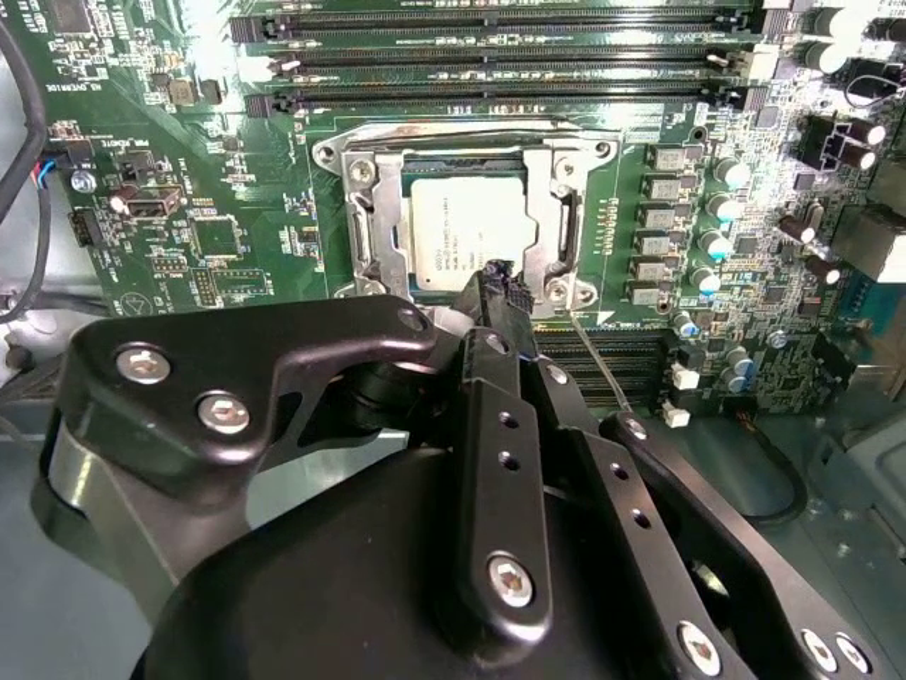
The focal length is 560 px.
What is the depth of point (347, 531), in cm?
6.8
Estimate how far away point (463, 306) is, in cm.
16.2
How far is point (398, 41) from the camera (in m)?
0.171
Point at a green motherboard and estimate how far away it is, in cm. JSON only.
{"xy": [262, 152], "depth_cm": 19.1}
